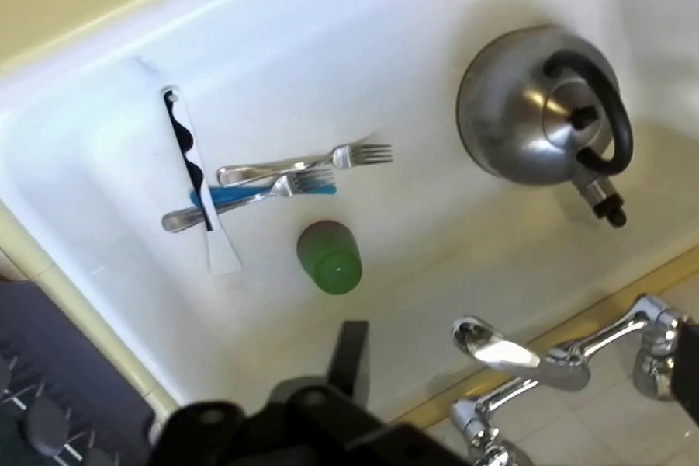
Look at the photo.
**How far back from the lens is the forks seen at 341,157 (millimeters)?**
approximately 713 mm

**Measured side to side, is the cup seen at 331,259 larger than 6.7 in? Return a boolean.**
false

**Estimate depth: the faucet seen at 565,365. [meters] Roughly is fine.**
approximately 0.49 m

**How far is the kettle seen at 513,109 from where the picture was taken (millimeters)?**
approximately 664 mm

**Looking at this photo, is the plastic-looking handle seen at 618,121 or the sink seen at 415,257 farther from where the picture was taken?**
the sink

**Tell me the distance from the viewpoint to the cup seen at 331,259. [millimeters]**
approximately 648 mm

